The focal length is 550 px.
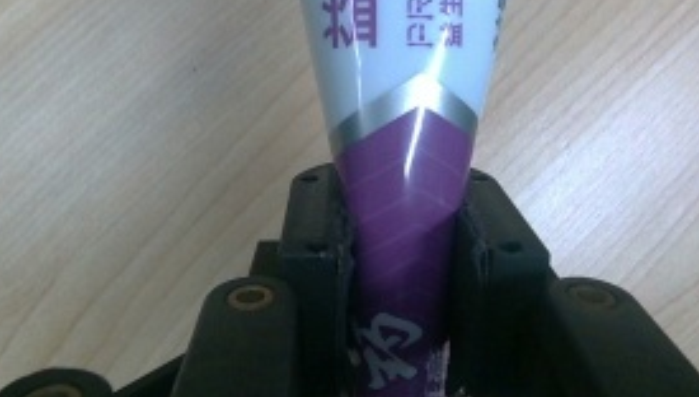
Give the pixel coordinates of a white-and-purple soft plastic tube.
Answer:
(405,80)

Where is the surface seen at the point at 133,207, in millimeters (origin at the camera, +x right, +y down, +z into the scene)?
(-68, 3, 172)

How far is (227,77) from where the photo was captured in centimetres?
17.1

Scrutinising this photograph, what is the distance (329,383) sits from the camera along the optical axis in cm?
8.2

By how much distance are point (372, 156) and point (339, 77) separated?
0.012m

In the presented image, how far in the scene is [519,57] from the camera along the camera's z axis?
17.5 centimetres

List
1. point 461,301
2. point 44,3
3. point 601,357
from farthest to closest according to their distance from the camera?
point 44,3 > point 461,301 > point 601,357

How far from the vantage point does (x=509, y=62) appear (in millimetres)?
175

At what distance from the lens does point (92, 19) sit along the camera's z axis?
169mm

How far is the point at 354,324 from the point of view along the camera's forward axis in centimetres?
8.9

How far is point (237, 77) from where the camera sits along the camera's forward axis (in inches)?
6.75

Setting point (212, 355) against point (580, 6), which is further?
point (580, 6)

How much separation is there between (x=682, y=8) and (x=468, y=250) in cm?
14.7

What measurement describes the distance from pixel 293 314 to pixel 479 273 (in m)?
0.027

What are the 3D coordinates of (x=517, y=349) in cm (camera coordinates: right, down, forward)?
(2.4, 2.2, 8.0)

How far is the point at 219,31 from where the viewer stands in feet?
0.560

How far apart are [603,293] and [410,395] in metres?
0.035

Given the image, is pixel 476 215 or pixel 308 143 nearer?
pixel 476 215
